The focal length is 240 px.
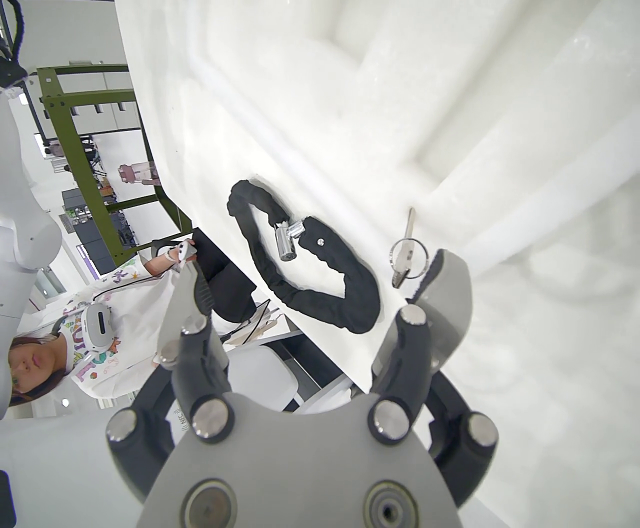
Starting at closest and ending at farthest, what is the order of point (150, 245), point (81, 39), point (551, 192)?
point (551, 192) → point (150, 245) → point (81, 39)

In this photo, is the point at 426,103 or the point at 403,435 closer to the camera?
the point at 403,435

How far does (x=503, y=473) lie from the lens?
0.21m

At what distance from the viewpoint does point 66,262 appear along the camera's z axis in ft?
16.13

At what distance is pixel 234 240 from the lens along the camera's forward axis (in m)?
0.44

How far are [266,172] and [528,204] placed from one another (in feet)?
0.81

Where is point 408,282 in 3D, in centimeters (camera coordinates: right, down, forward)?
(8.1, 2.4, 20.2)

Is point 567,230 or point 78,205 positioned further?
point 78,205

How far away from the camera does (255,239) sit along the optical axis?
34.9 cm

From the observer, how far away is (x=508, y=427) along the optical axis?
187mm

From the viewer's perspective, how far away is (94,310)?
29.45 inches

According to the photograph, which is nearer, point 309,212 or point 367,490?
point 367,490

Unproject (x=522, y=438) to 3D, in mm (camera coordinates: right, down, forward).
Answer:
(177, 156, 181)

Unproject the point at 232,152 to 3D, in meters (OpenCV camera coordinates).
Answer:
(-0.108, -0.135, 0.314)

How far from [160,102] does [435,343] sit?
1.855 ft

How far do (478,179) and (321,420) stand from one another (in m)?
0.12

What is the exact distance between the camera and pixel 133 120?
1.56m

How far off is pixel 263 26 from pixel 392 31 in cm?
9.7

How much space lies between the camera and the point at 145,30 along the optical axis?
1.156ft

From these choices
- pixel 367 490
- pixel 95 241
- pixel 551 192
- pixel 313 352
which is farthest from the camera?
pixel 95 241

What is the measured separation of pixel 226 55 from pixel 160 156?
486 mm

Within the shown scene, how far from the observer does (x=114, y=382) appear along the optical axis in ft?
2.38

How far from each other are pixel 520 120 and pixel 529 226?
4.5cm
